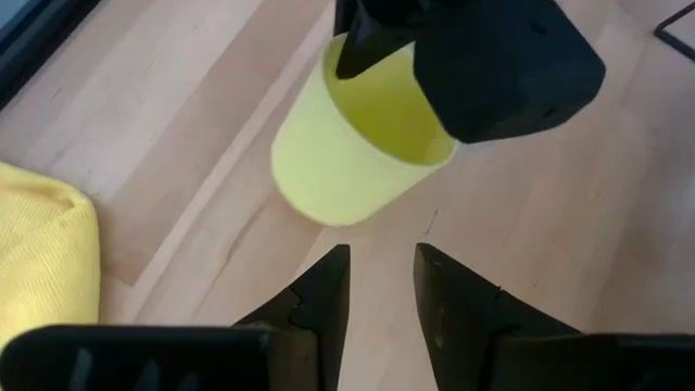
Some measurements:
Please report the distance between the lens and the point at column 485, row 203. Reply in plain English. -> The point at column 485, row 203 sits about 11.5 in away.
How far do you reckon the point at column 254, row 24 is from the point at column 174, row 80? Reply in plain English. -> 3.1 in or so.
Out of the point at column 433, row 37 and the point at column 113, row 161, which one is the farther away? Reply in plain English. -> It would be the point at column 113, row 161.
How far apart, point to point, are the point at column 485, row 203 and the point at column 113, row 161? Reply in plain English. -> The distance is about 11.3 in.
Given the point at column 286, row 317 and the point at column 254, row 24, return the one farther from the camera. Reply in plain English. -> That's the point at column 254, row 24.
Estimate how far from the lens the point at column 174, row 80 is. Reply in plain English. -> Its depth is about 10.5 in.
Camera distance of the point at column 303, row 54? Reply in plain English. -> The camera is 11.3 in from the point at column 303, row 54.
